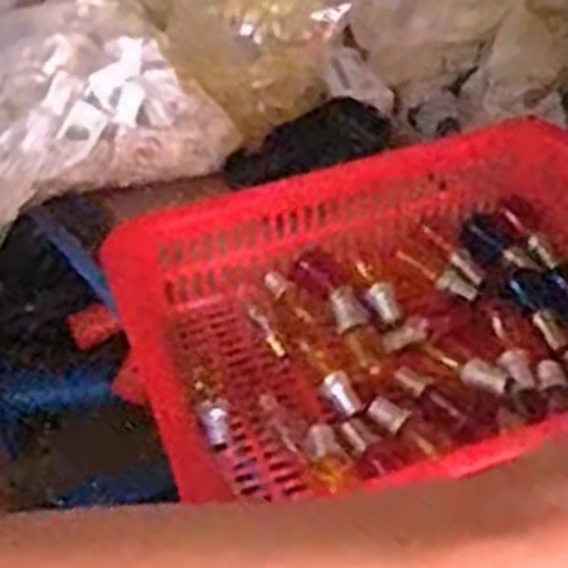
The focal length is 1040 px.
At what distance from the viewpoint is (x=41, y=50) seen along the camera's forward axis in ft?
2.22

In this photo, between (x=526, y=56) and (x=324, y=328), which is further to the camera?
(x=526, y=56)

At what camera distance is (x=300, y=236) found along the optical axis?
1.963 feet

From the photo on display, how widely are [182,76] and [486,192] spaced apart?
20.8cm

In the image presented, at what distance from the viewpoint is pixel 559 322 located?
1.880 ft

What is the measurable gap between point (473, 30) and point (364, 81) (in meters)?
0.09

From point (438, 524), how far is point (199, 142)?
355 millimetres

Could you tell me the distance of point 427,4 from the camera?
690mm

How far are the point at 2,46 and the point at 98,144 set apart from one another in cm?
12.3

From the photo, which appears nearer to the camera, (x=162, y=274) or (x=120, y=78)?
(x=162, y=274)

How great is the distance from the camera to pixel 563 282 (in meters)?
0.59

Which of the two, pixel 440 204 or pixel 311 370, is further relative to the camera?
pixel 440 204

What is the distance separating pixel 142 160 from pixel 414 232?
0.18 metres

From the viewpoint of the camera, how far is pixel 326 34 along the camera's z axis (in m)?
0.67

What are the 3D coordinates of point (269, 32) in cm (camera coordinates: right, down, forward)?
(-0.9, -16.3, 66.7)

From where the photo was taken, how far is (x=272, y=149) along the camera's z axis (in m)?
0.69

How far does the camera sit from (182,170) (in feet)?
2.18

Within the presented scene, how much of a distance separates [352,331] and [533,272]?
116 mm

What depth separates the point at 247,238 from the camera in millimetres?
588

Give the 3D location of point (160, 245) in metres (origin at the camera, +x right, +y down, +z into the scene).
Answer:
(-0.067, -0.021, 0.570)

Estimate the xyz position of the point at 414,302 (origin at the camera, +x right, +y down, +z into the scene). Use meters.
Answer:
(0.072, 0.010, 0.583)
